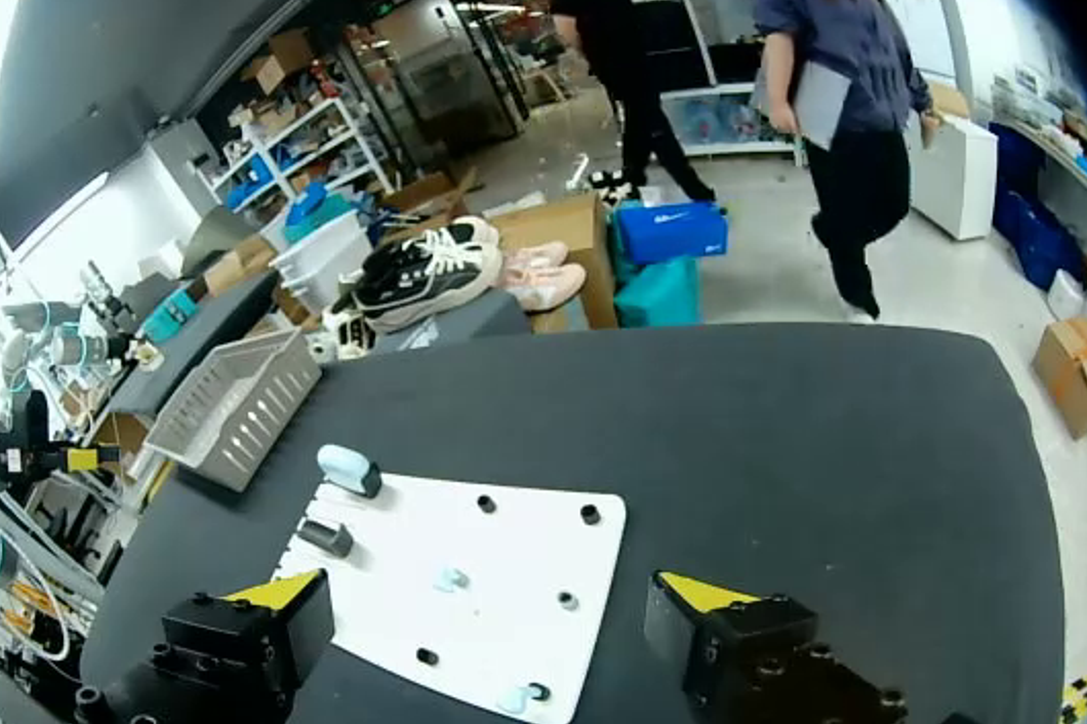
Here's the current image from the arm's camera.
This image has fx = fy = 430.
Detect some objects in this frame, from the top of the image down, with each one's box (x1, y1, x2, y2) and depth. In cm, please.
- cardboard box: [381, 168, 476, 240], 260.5 cm
- cardboard box: [492, 193, 617, 330], 112.5 cm
- blue box: [617, 203, 728, 265], 110.8 cm
- white plastic bin: [273, 211, 371, 314], 163.1 cm
- black sneaker: [363, 215, 498, 281], 83.2 cm
- black sneaker: [355, 236, 502, 332], 77.6 cm
- cardboard box: [203, 236, 277, 297], 205.4 cm
- pink sneaker: [505, 242, 568, 271], 97.5 cm
- blue box: [615, 256, 701, 328], 112.7 cm
- pink sneaker: [502, 265, 587, 314], 88.3 cm
- gray plastic basket: [146, 330, 320, 492], 48.7 cm

